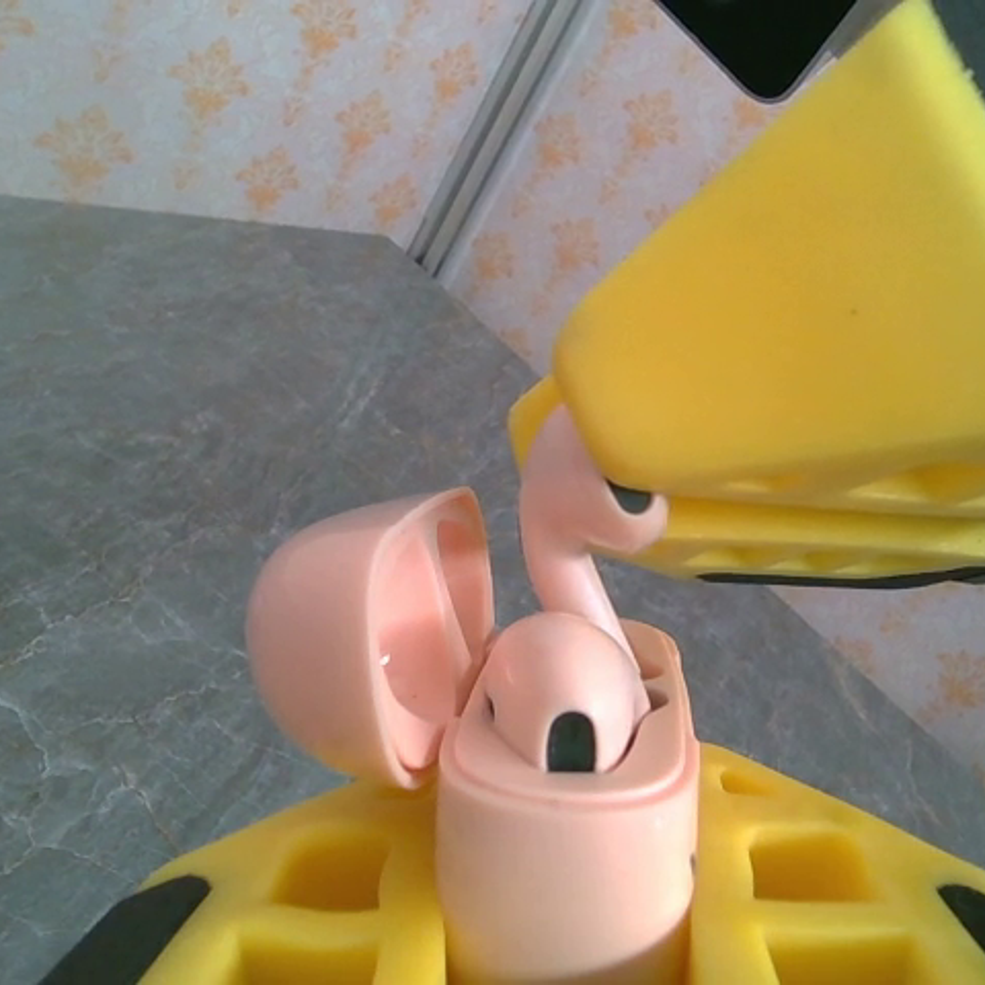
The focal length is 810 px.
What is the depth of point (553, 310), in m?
0.773
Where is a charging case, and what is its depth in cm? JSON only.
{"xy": [569, 842], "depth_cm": 5.3}
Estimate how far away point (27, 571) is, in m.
0.309
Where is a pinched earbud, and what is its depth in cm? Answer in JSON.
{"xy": [565, 524], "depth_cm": 7.4}
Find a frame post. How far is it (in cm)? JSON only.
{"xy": [507, 124], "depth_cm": 73.4}
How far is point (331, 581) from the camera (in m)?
0.059
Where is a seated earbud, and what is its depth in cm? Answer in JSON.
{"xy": [565, 688], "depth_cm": 5.9}
